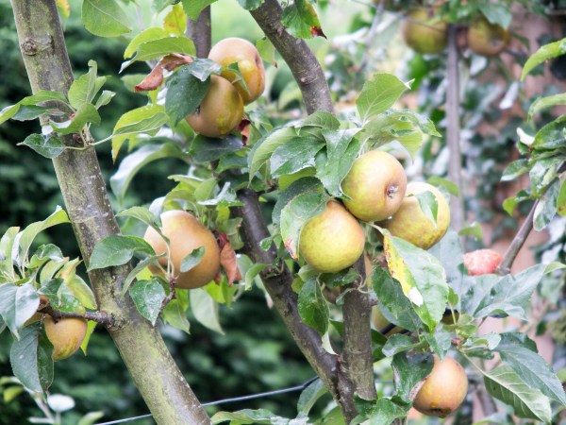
[INFO] the ripe apple at (185, 245) to the twig at (454, 130) dist: 0.729 m
[INFO] the ripe apple at (185, 245) physical width: 0.077 m
[INFO] distance from camera to the twig at (454, 130): 1.665 m
